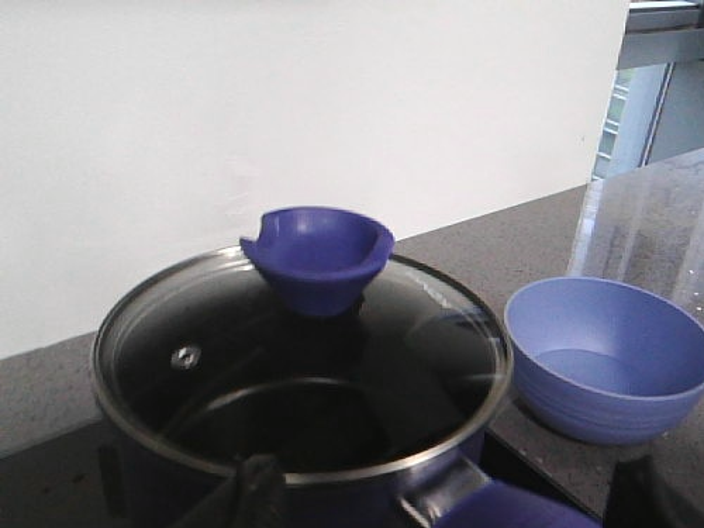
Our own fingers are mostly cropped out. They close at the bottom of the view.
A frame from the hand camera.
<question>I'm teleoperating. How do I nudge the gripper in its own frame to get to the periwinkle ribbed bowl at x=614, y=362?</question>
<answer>Right by 13 centimetres, down by 15 centimetres, forward by 39 centimetres.</answer>
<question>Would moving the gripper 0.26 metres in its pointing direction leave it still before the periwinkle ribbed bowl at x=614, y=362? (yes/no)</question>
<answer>Yes.</answer>
